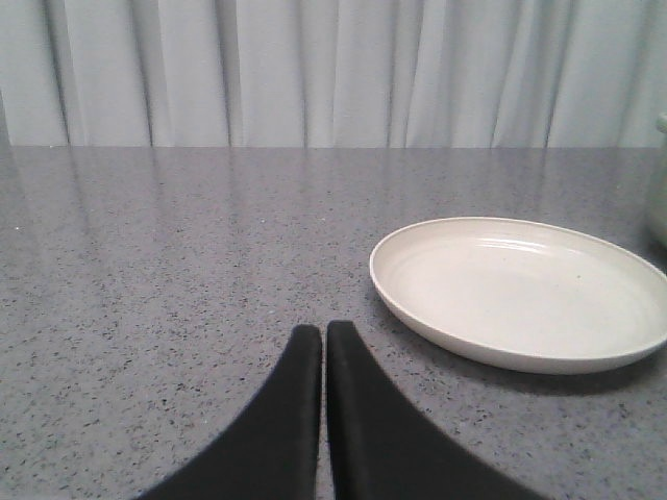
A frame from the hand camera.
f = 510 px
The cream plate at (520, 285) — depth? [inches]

14.7 inches

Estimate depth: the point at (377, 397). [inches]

3.3 inches

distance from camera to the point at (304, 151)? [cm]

78.1 centimeters

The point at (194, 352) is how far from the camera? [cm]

31.9 centimeters

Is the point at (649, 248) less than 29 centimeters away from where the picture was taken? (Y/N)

N

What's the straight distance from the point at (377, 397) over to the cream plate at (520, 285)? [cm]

32.0 centimeters

